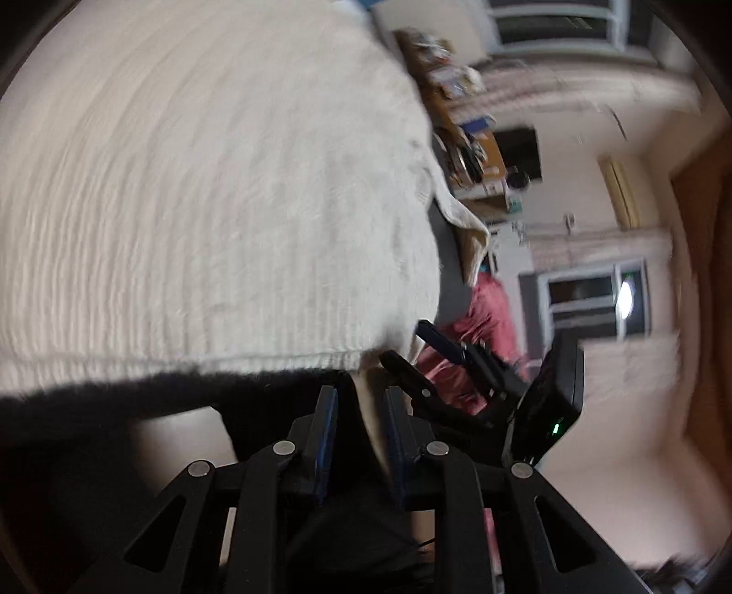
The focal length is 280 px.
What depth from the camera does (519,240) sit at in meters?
2.425

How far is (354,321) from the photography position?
205 mm

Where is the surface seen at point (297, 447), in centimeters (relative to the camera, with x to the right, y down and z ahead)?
(-2.0, 4.1, 8.2)

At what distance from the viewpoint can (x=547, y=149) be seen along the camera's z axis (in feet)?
5.874

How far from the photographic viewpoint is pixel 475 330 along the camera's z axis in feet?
3.383

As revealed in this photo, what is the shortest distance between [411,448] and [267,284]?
10.7 cm

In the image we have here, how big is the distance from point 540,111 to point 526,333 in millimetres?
2145

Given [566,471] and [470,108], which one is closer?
[470,108]

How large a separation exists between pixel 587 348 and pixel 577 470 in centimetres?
146.0

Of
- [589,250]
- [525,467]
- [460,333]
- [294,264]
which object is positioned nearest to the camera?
[525,467]

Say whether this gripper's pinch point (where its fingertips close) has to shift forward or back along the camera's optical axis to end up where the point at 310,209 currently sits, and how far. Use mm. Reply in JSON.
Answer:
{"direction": "forward", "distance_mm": 45}

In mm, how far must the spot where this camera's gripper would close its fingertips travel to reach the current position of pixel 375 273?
129

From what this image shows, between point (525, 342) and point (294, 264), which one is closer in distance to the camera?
point (294, 264)

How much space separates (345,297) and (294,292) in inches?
1.91

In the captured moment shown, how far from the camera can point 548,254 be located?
93.59 inches

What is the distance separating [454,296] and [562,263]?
8.837 feet

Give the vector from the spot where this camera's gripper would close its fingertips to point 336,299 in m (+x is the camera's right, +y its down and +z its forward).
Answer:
(-0.016, -0.048, 0.060)

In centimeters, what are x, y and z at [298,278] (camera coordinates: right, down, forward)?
(-3.6, -2.5, 16.3)

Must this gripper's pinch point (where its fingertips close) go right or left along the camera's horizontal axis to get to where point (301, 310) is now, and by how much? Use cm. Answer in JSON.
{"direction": "left", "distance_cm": 3.4}

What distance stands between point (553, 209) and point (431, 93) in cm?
219.8

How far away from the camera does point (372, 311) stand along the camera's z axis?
0.226m

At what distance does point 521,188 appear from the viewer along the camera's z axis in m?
2.025

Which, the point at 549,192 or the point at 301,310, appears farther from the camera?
the point at 549,192

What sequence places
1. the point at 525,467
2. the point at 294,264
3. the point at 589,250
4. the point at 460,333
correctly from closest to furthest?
the point at 525,467, the point at 294,264, the point at 460,333, the point at 589,250

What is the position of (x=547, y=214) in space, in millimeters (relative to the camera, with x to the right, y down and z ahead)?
(1959, -1104, 2308)

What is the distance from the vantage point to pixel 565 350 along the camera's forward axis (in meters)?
0.168

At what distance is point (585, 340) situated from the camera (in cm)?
233.8
